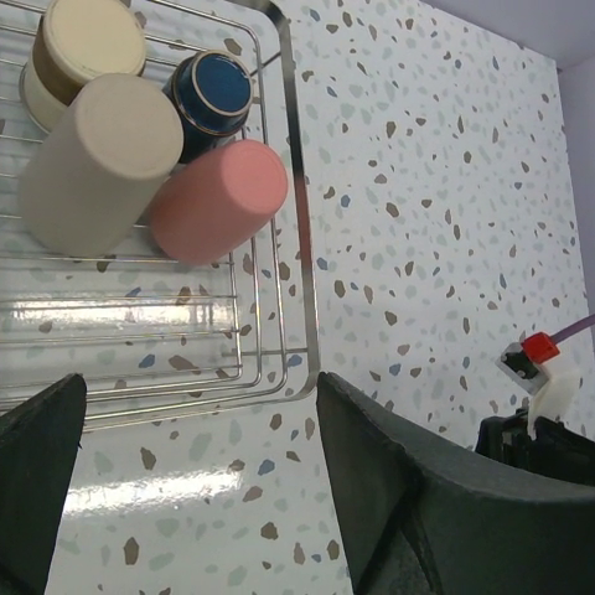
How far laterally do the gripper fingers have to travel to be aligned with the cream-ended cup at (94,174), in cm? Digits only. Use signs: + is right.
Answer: -6.1
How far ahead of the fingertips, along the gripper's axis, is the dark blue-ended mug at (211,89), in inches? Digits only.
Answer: 10.1
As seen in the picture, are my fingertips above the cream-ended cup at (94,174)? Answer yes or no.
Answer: No
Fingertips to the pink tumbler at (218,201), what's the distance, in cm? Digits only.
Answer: 18.8
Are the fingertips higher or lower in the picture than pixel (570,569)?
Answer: Higher
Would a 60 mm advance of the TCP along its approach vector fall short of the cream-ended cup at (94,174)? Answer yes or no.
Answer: Yes
